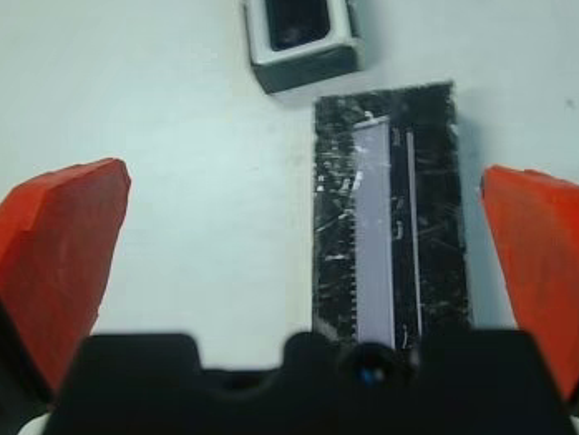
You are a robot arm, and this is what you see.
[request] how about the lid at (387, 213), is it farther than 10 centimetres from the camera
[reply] yes
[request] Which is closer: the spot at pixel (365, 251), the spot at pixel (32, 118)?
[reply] Should be the spot at pixel (365, 251).
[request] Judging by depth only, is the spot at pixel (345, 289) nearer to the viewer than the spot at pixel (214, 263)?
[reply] yes
